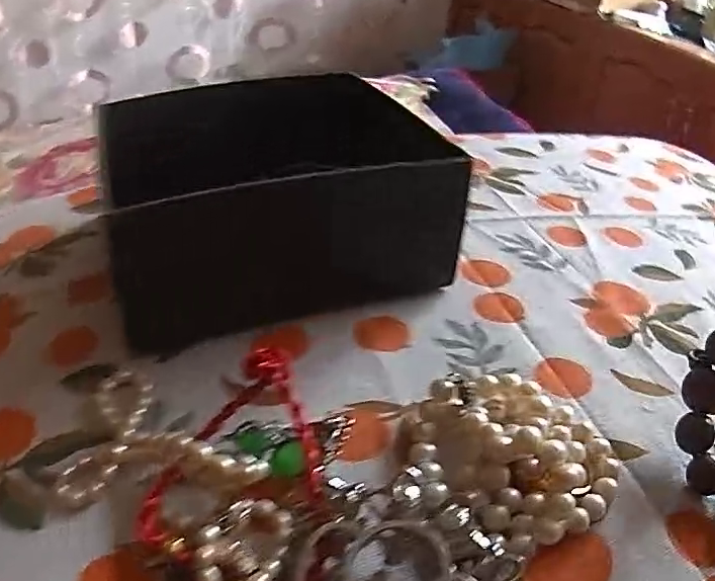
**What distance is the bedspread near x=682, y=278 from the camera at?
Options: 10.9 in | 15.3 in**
10.9 in

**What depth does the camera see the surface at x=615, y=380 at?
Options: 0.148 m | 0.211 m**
0.211 m

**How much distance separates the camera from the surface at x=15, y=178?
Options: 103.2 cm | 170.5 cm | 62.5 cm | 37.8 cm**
103.2 cm

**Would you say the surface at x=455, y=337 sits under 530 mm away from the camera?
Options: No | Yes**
Yes

